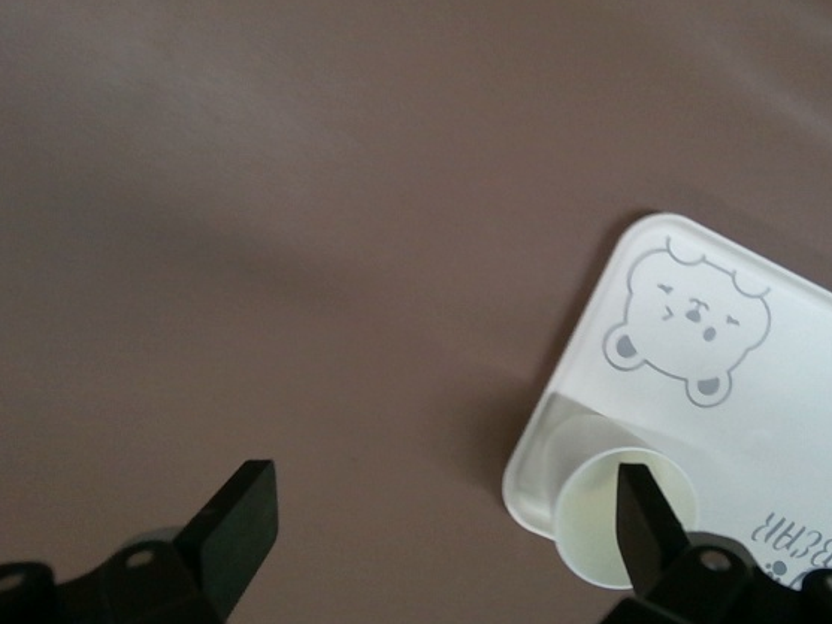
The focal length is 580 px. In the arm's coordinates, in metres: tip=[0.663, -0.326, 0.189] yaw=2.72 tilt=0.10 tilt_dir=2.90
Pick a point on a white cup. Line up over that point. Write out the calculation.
White cup: at (586, 448)
Where the gripper would land: (436, 353)
Gap right in the image ≈ 0.076 m
Gap up in the image ≈ -0.040 m
Image right, in the arm's axes = (cos(yaw), sin(yaw)) = (cos(2.72), sin(2.72)) = (-0.912, 0.409)
Image up, in the arm's axes = (-sin(yaw), cos(yaw)) = (-0.409, -0.912)
Move = gap right · image right + gap up · image up = 0.076 · (-0.912, 0.409) + (-0.040) · (-0.409, -0.912) = (-0.053, 0.068) m
Goal = tip + move = (0.663, -0.326) + (-0.053, 0.068) = (0.610, -0.258) m
Length of the move = √((-0.053)² + 0.068²) = 0.086 m
Already lined up (within 0.02 m)? 0.086 ≥ 0.02, so no
